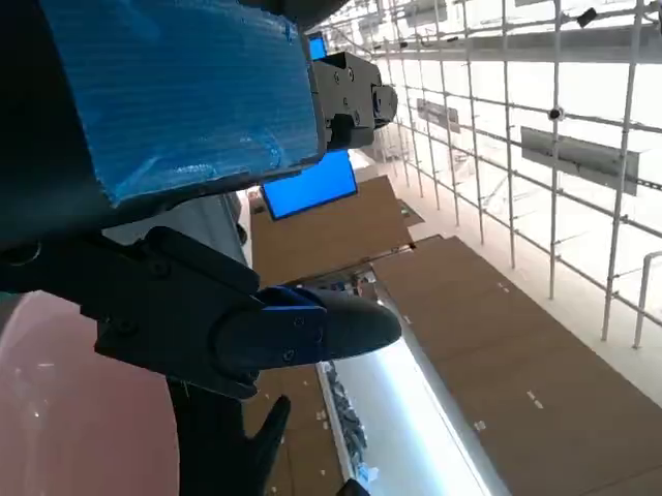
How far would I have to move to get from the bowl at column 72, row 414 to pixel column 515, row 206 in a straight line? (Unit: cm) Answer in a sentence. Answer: From the bowl at column 72, row 414 to pixel column 515, row 206 it is 422.9 cm.
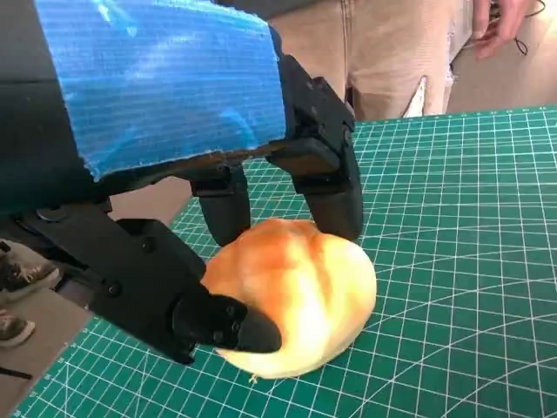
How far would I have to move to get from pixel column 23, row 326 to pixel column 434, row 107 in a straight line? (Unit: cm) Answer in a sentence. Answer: From pixel column 23, row 326 to pixel column 434, row 107 it is 164.6 cm.
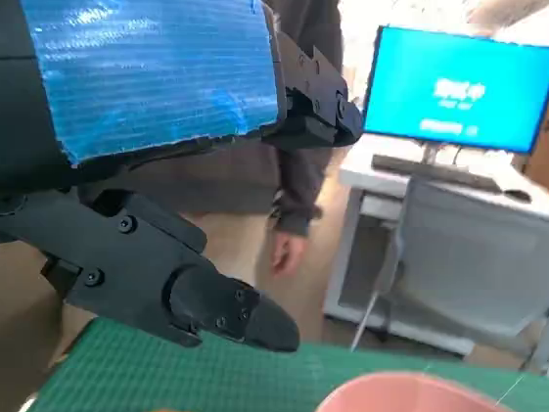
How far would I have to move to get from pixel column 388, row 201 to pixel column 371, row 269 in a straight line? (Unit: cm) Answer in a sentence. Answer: From pixel column 388, row 201 to pixel column 371, row 269 it is 40.9 cm.
